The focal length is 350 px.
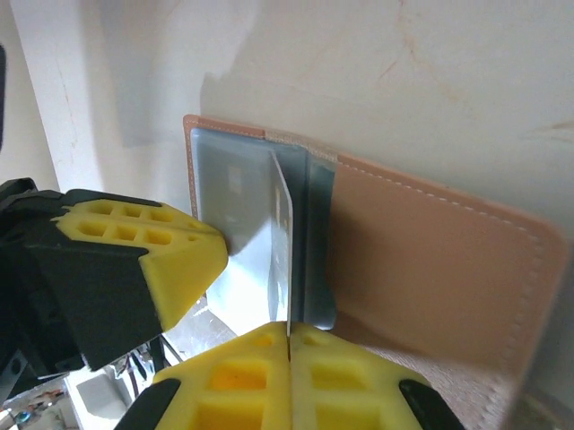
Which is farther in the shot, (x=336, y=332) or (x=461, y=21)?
(x=336, y=332)

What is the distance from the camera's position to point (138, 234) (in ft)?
0.448

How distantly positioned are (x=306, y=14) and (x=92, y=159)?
32.4 centimetres

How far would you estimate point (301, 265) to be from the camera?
0.423 feet

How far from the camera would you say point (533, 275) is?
76mm

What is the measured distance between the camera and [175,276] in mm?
133

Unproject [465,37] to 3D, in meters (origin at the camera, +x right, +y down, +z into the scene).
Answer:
(0.039, -0.038, 0.075)

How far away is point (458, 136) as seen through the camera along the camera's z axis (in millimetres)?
81

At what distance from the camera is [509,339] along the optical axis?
0.083 meters

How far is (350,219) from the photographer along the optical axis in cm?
11.1

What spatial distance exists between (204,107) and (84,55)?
0.193 metres

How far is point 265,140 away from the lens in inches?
5.26

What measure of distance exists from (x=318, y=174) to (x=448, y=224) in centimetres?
4.5

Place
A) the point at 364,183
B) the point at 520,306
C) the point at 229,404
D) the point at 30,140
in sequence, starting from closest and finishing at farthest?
the point at 229,404 < the point at 520,306 < the point at 364,183 < the point at 30,140

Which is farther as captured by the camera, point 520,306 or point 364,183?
point 364,183

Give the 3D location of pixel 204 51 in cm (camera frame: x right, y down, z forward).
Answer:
(-3.5, -7.1, 15.2)

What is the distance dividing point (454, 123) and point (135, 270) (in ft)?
0.357

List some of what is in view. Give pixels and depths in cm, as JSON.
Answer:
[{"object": "tan cover", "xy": [421, 260], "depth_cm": 9.6}, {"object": "card", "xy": [282, 242], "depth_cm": 13.2}]
